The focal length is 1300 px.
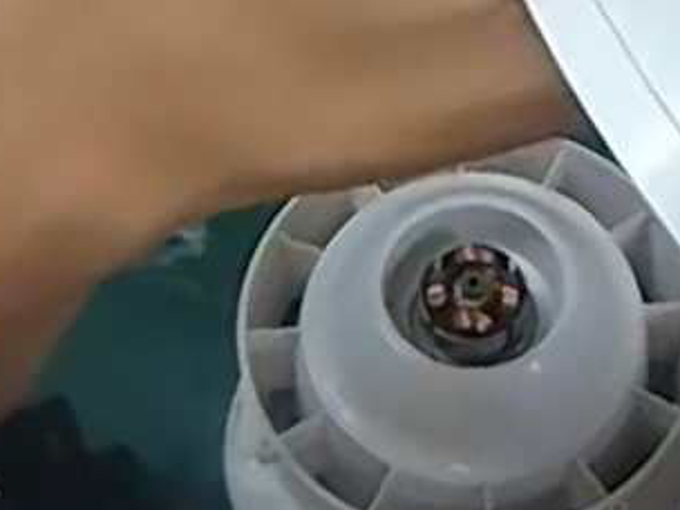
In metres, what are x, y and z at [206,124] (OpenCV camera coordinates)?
(-0.017, -0.017, 0.170)

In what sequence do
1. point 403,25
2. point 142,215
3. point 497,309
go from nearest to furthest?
point 403,25 → point 142,215 → point 497,309

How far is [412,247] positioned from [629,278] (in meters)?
0.062

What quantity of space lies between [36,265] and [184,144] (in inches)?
1.61

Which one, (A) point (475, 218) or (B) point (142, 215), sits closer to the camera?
(B) point (142, 215)

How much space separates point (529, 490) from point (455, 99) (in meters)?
0.203

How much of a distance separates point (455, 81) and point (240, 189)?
0.116ft

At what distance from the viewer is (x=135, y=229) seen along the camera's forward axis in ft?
0.616

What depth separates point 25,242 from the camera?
0.198 metres

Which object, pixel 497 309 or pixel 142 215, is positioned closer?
pixel 142 215

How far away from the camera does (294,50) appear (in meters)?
0.159

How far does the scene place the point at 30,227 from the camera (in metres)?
0.195

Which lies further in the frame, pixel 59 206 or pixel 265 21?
pixel 59 206

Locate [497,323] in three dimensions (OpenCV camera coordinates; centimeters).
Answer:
(4.2, 1.8, 34.6)

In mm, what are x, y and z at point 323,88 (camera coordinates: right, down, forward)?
(-2, -21, 162)

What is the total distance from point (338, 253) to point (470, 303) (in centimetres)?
4.5

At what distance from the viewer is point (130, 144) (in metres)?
0.176

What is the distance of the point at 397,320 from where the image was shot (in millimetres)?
360

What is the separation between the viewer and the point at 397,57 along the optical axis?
0.520 ft

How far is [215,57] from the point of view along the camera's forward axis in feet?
0.536

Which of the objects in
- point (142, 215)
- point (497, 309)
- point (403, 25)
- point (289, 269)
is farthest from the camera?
point (289, 269)

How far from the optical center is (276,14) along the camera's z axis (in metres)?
0.157

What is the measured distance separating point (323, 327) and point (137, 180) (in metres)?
0.192
